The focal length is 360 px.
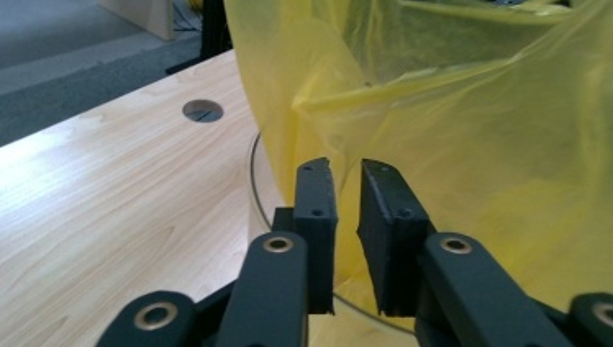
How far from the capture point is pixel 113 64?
160.2 centimetres

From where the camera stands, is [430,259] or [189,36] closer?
[430,259]

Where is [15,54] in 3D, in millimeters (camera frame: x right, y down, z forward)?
(-1231, -503, 1511)

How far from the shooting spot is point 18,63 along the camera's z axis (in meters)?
1.473

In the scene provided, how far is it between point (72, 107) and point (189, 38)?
31.20 inches

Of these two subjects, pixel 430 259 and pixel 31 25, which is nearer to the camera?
pixel 430 259

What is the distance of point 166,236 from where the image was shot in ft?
1.005

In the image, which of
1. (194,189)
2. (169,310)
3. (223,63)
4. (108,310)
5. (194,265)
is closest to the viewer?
(169,310)

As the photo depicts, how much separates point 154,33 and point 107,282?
1.914 m

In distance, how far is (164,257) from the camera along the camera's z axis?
0.292m

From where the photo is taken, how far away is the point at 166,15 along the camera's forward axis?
5.784ft

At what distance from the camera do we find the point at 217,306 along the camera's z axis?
0.214ft

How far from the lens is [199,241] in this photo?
30.9cm

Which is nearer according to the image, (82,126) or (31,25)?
(82,126)

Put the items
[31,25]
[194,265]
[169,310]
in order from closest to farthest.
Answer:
[169,310] < [194,265] < [31,25]

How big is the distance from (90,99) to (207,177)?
51.46 inches

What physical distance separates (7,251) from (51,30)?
1900 mm

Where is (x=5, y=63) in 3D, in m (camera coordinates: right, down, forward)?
(-1.225, -0.451, 1.456)

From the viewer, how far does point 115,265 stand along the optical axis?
27.9 cm

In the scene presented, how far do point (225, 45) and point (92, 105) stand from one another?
0.587 meters

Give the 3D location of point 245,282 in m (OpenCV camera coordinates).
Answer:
(-0.010, 0.018, 0.061)

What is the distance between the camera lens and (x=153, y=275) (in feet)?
0.916

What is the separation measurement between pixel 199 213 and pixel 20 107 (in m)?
1.365
